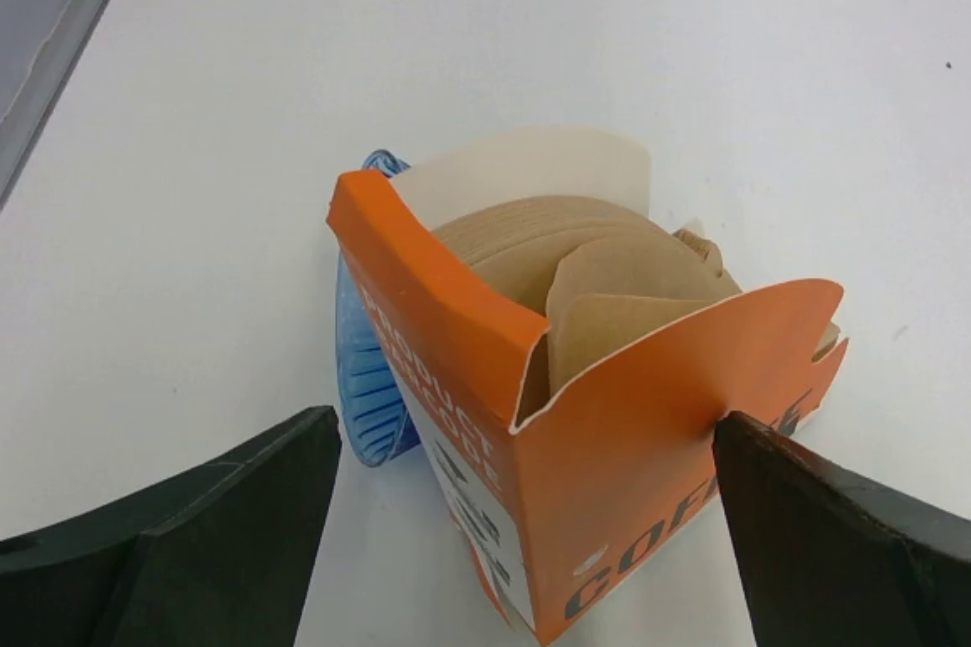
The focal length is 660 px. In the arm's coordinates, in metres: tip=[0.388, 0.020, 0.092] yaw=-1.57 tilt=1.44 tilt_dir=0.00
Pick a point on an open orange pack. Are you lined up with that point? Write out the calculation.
Open orange pack: at (644, 446)
Where the gripper would land if it went straight down: (520, 527)
Offset right in the image ≈ 0.023 m
Offset up in the image ≈ -0.014 m (as if seen from straight overhead; perspective puts the point's pixel above the landing spot)
Image right, in the arm's axes = (cos(yaw), sin(yaw)) = (cos(-1.57), sin(-1.57)) = (0.001, -1.000)
Image up, in the arm's axes = (-sin(yaw), cos(yaw)) = (1.000, 0.001)
Move = offset right × image right + offset up × image up = 0.023 × (0.001, -1.000) + (-0.014) × (1.000, 0.001) = (-0.014, -0.023) m
New position = tip + move = (0.388, 0.020) + (-0.014, -0.023) = (0.374, -0.003) m
Length of the move = √((-0.014)² + (-0.023)²) = 0.027 m
Lined up (within 0.02 m)? 0.027 ≥ 0.02, so no
